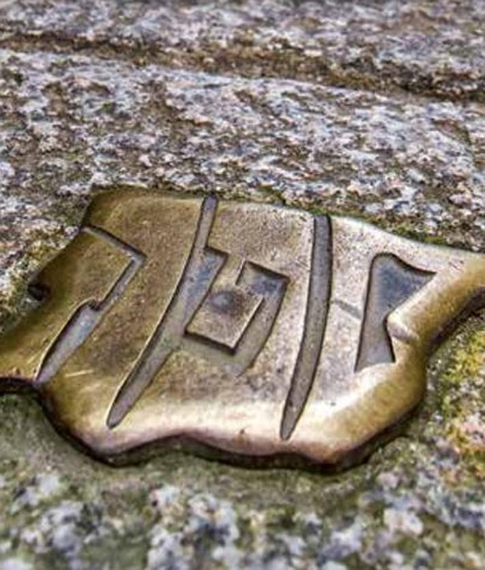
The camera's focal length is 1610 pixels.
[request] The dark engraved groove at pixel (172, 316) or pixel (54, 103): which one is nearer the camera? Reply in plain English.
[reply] The dark engraved groove at pixel (172, 316) is in front.
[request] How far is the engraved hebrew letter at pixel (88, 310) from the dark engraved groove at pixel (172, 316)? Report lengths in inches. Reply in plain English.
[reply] Somewhere around 0.6 in.
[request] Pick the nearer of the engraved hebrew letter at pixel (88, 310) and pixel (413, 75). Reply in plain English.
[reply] the engraved hebrew letter at pixel (88, 310)
